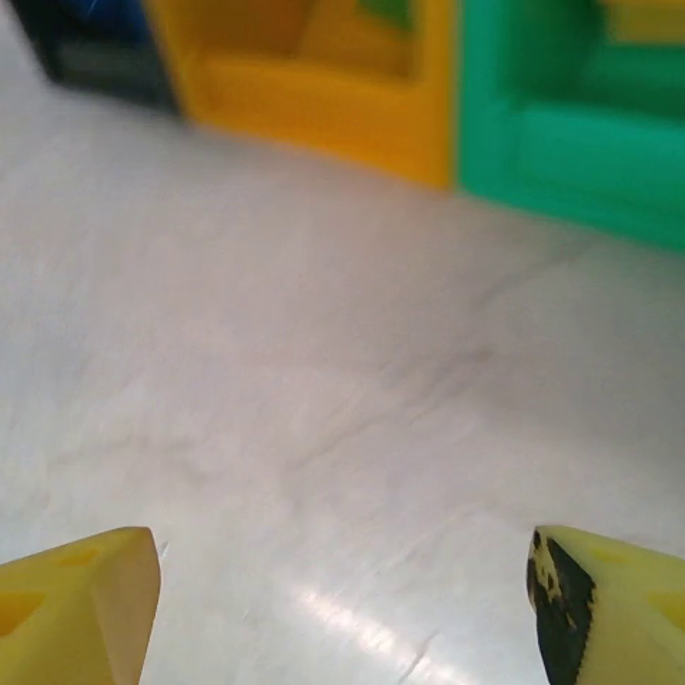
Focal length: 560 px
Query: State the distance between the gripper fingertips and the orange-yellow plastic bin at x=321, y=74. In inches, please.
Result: 5.8 inches
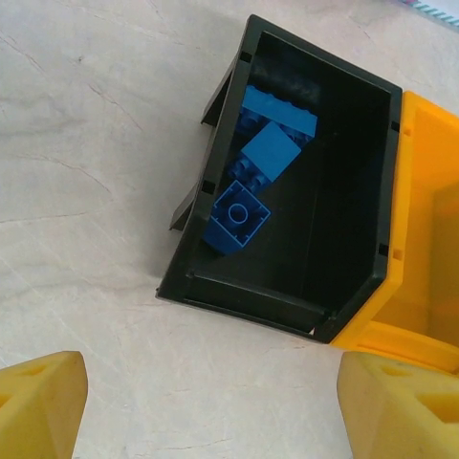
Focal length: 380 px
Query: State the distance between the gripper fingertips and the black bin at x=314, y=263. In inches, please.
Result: 8.0 inches
